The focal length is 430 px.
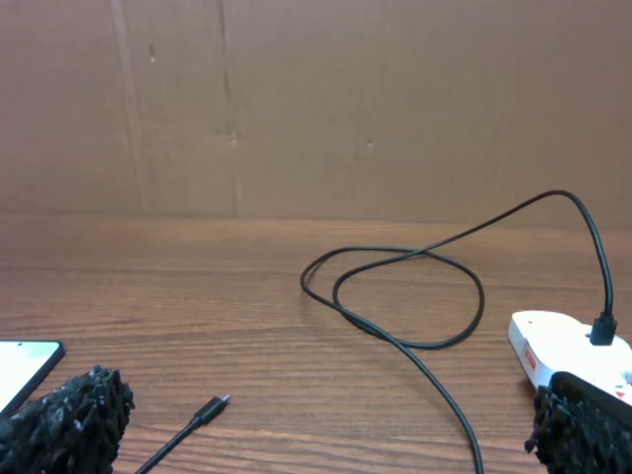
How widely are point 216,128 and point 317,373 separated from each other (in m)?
0.386

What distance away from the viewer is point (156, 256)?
0.543 metres

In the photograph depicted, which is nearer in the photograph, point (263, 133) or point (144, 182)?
point (263, 133)

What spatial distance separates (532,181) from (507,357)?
12.60 inches

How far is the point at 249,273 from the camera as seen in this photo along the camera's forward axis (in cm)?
50.1

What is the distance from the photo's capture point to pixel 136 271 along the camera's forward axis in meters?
0.506

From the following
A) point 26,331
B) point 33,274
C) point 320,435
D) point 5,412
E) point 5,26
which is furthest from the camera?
point 5,26

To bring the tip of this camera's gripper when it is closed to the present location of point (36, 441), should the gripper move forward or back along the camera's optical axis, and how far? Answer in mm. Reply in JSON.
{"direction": "back", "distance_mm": 25}

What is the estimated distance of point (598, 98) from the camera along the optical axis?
53.0 cm

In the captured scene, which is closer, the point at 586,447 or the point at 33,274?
the point at 586,447

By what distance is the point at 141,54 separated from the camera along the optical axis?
568 mm

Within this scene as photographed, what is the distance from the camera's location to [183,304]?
17.55 inches

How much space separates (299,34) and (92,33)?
10.57 inches

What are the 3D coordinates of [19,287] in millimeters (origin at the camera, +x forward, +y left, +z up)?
(481, 324, -55)

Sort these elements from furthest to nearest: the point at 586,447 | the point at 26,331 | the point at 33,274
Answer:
the point at 33,274 > the point at 26,331 > the point at 586,447

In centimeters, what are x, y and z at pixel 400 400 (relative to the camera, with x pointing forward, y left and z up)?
(32.4, -6.5, -12.5)

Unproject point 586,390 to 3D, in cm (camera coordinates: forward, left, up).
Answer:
(7.9, -5.2, -3.0)

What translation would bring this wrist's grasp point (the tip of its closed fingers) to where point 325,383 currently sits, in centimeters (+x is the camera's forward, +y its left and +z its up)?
(24.7, -0.3, -8.3)

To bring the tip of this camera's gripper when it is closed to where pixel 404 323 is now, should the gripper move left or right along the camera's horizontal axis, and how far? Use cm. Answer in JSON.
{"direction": "right", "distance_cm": 8.1}

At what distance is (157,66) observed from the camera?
0.571 metres

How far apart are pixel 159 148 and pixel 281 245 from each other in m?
0.230

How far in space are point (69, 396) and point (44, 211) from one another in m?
0.711

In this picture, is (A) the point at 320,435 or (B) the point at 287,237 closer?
(A) the point at 320,435

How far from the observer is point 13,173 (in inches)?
25.81

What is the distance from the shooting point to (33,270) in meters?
0.514

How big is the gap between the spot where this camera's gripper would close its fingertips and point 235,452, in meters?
0.231

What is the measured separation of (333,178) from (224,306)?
259 millimetres
